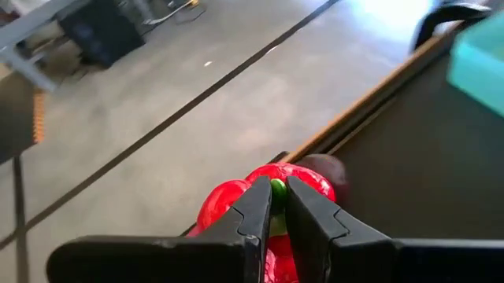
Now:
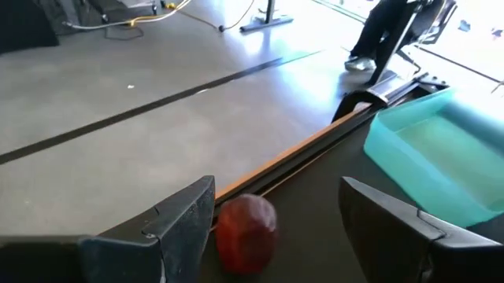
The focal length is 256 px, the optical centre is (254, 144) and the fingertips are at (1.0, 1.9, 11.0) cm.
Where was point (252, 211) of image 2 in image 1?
[319, 171]
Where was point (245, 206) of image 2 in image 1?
[312, 167]
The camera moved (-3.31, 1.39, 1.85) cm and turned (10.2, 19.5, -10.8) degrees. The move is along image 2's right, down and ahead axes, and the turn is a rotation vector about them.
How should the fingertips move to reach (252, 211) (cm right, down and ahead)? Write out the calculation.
Match in image 1: (319, 171)
Lens distortion: small
With the camera's turn undone = (319, 171) rotated by (-10.2, -19.5, 10.8) degrees = (221, 221)
Disparity in x = 221 - 252 = -31 px
Pixels from centre = 221 - 254 = -33 px
Depth = (focal length × move right - pixels from centre × move ahead) / disparity = (256 × (-3.31) - (-33) × 1.85) / (-31) = (-847.36 - (-61.05)) / (-31) = -786.31 / (-31) = 25.4 cm
Right of the camera = (x - centre x) × depth / focal length = (252 - 254) × 25.4 / 256 = -0.2 cm
Down from the camera = (y - centre y) × depth / focal length = (211 - 144) × 25.4 / 256 = 6.6 cm
Offset = (right, down, depth) - fingertips = (-0.2, 6.6, 25.4) - (1.0, 1.9, 11.0) = (-1.2, 4.7, 14.4) cm
Between the fingers? no
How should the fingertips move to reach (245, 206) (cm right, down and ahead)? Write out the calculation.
Match in image 1: (312, 167)
Lens distortion: small
With the camera's turn undone = (312, 167) rotated by (-10.2, -19.5, 10.8) degrees = (215, 216)
Disparity in x = 215 - 245 = -30 px
Pixels from centre = 215 - 254 = -39 px
Depth = (focal length × move right - pixels from centre × move ahead) / disparity = (256 × (-3.31) - (-39) × 1.85) / (-30) = (-847.36 - (-72.15)) / (-30) = -775.21 / (-30) = 25.8 cm
Right of the camera = (x - centre x) × depth / focal length = (245 - 254) × 25.8 / 256 = -0.9 cm
Down from the camera = (y - centre y) × depth / focal length = (206 - 144) × 25.8 / 256 = 6.2 cm
Offset = (right, down, depth) - fingertips = (-0.9, 6.2, 25.8) - (1.0, 1.9, 11.0) = (-1.9, 4.3, 14.8) cm
Between the fingers? no
